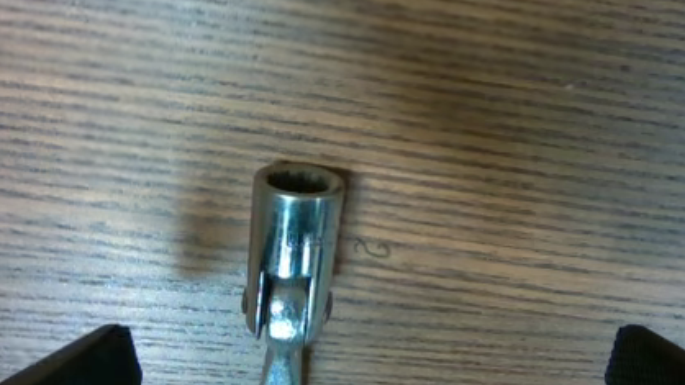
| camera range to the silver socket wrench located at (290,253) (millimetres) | 97 |
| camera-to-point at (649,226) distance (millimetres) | 109 |
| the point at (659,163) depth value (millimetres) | 104 |
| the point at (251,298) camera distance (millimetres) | 102 |
